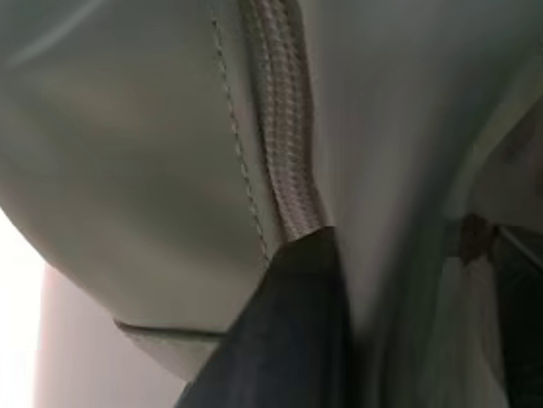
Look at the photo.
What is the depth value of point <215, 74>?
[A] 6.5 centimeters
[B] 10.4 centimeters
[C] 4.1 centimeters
B
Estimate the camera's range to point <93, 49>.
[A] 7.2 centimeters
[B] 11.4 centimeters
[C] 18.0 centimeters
B
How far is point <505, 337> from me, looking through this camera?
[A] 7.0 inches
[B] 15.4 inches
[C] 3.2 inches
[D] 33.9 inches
C
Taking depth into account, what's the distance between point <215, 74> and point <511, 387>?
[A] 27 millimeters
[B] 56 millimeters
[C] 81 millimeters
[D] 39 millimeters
B
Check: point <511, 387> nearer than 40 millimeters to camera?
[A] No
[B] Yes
A
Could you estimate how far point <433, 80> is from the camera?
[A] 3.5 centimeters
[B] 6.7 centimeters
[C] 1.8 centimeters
B
